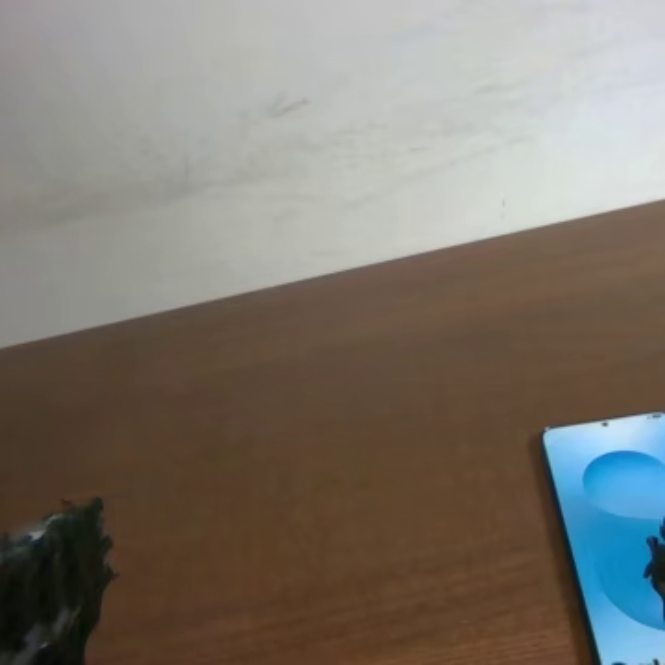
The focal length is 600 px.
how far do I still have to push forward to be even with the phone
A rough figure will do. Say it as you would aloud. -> Seventeen centimetres.
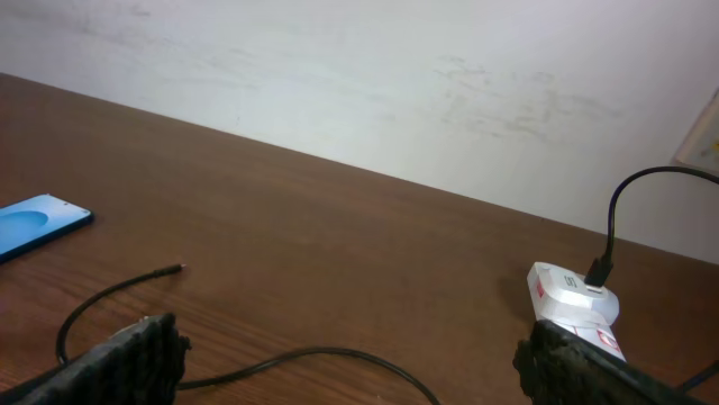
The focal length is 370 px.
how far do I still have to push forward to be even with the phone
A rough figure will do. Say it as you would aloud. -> Twenty-six centimetres.
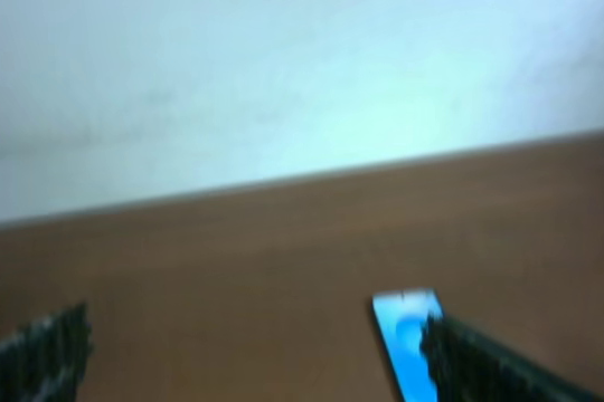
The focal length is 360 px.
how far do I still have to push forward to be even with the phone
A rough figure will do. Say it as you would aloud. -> Twenty-three centimetres.
